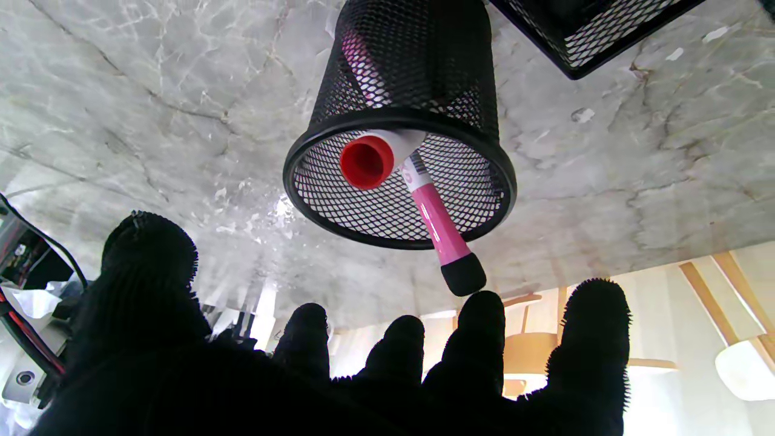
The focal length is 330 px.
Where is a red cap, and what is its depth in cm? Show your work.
Pixel: (367, 153)
Opposite edges: (346, 180), (387, 142)
Span in the image = √((387 - 346)² + (180 - 142)²) = 56 px
True span ≈ 1.5 cm
Distance = focal length · true span / span in the image = 330 · 1.5 / 56 = 8.8 cm
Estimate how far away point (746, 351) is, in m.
0.280
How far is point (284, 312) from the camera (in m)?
0.867
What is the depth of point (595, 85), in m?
0.184
